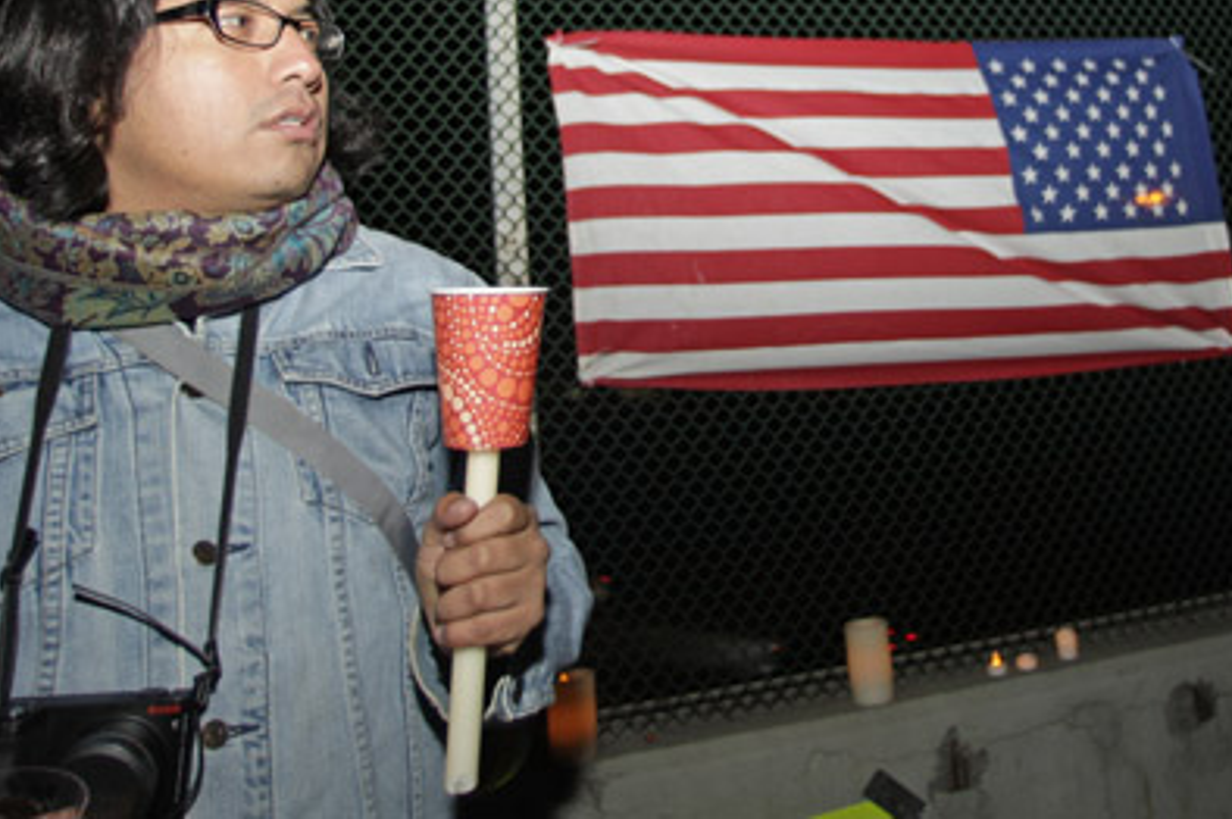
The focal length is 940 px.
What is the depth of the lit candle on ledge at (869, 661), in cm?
341.5
